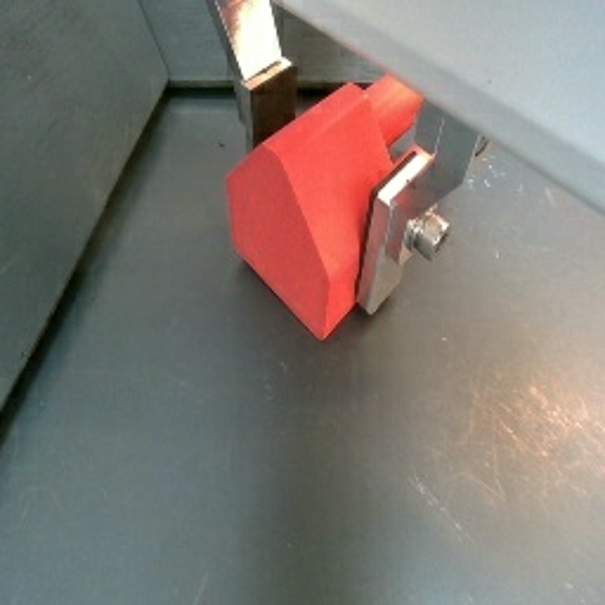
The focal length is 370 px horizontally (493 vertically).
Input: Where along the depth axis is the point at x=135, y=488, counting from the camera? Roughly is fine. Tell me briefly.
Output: Roughly 11 centimeters from the viewpoint.
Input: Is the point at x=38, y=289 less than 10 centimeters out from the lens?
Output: No.
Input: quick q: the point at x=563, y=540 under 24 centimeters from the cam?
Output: Yes.
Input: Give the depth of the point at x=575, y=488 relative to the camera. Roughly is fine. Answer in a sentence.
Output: The camera is 11 centimeters from the point at x=575, y=488.
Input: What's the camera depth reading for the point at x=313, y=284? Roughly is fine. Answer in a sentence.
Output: The point at x=313, y=284 sits about 13 centimeters away.
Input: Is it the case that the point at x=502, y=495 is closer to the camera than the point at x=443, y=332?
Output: Yes.
